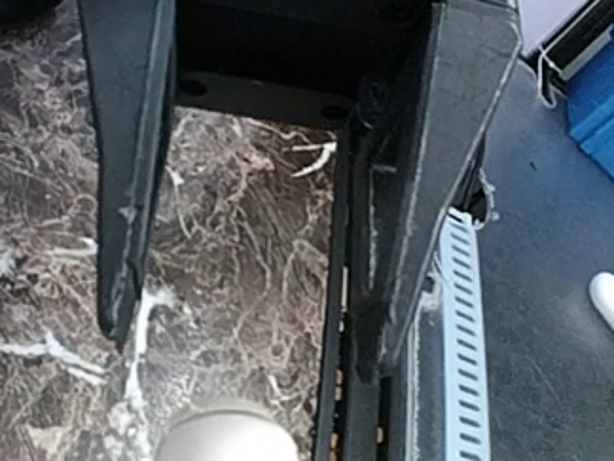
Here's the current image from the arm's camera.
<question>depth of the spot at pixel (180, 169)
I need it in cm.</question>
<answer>Roughly 35.4 cm.</answer>
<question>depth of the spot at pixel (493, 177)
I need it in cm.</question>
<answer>Roughly 54.9 cm.</answer>
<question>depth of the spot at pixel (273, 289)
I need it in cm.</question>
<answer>Roughly 34.9 cm.</answer>
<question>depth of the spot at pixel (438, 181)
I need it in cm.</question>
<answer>Roughly 12.5 cm.</answer>
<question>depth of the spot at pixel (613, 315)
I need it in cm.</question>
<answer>Roughly 52.8 cm.</answer>
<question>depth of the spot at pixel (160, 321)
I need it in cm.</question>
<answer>Roughly 29.8 cm.</answer>
